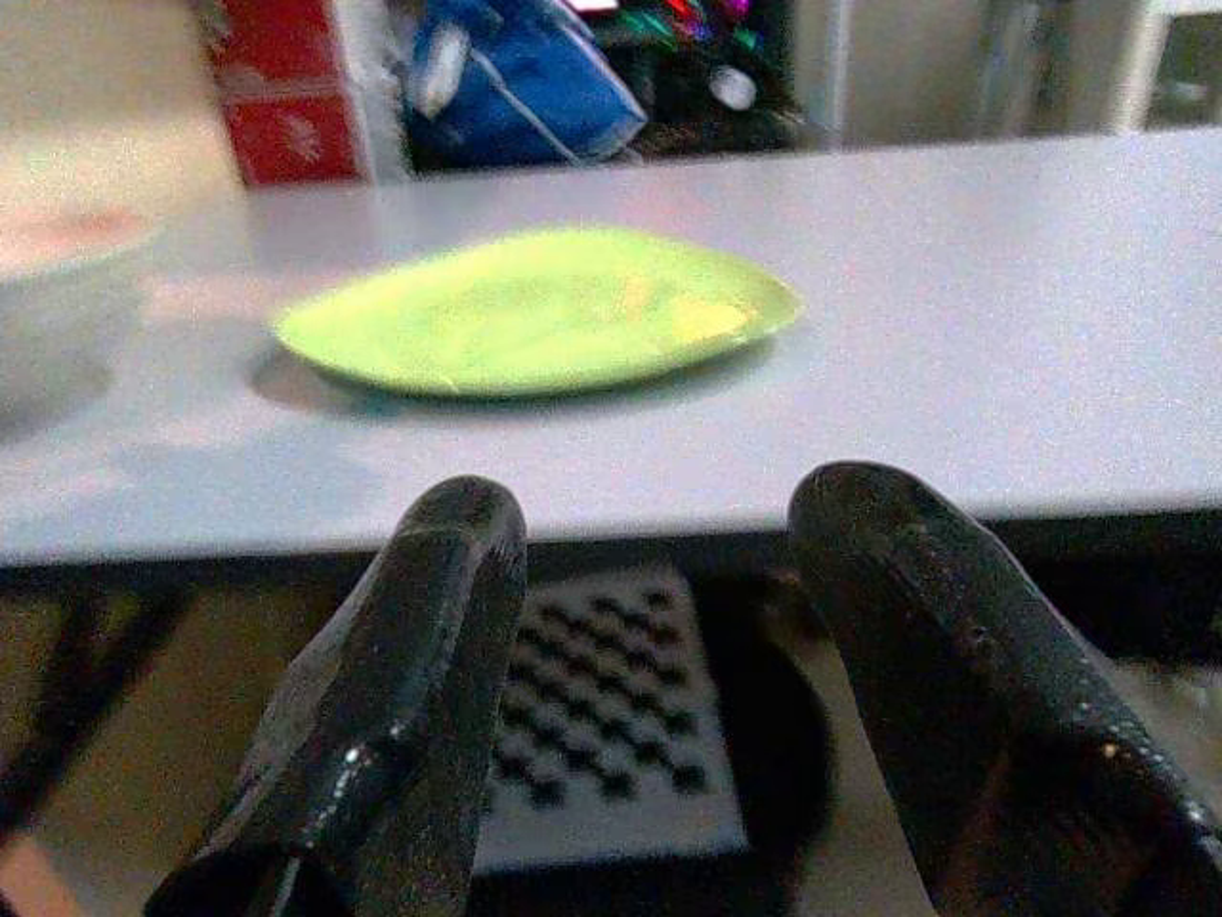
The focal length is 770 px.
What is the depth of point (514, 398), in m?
0.277
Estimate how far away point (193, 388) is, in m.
0.306
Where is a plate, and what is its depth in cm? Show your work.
Pixel: (558, 310)
Opposite edges: (291, 349), (775, 280)
Size in the image = √((775 − 291)² + (349 − 280)²) = 489 px
True size ≈ 20.4 cm
Distance = focal length × true size ÷ size in the image = 770 × 20.4 ÷ 489 = 32.1 cm
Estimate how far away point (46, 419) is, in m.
0.291
